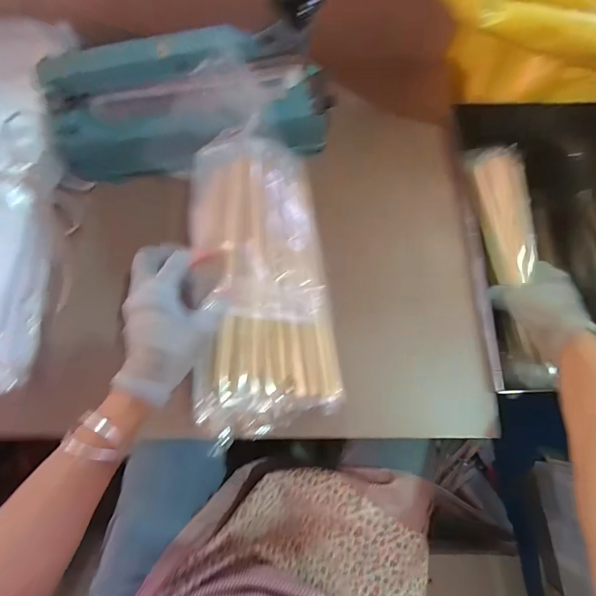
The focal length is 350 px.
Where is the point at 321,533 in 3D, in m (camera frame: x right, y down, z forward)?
(0.028, 0.280, 0.419)

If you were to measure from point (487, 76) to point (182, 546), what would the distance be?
2.240 ft

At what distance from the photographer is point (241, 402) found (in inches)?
12.99

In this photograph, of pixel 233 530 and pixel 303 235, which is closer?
pixel 303 235

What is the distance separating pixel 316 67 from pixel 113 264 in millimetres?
329

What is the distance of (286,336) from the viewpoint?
33.8 centimetres

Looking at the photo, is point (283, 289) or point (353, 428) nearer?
point (283, 289)

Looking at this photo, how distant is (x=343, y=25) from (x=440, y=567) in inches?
36.12

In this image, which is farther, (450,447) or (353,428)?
(450,447)

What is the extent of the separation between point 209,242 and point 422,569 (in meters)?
0.434

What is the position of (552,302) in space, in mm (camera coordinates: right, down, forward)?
(262, 5, 362)

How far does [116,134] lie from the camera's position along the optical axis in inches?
15.57

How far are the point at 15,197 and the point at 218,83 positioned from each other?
0.827ft

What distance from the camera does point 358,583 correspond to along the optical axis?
382 millimetres

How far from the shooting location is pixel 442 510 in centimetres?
78.8

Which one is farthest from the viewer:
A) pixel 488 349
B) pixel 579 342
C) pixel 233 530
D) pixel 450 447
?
pixel 450 447

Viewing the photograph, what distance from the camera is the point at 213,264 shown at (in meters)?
0.349

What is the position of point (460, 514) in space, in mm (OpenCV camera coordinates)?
(355, 474, 769)

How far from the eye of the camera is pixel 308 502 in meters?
0.429

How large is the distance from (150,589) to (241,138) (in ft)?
1.642

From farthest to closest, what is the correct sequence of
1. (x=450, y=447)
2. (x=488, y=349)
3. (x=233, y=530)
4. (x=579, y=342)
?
(x=450, y=447) → (x=233, y=530) → (x=488, y=349) → (x=579, y=342)

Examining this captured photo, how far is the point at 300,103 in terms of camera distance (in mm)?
387

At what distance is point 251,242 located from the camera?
1.198ft
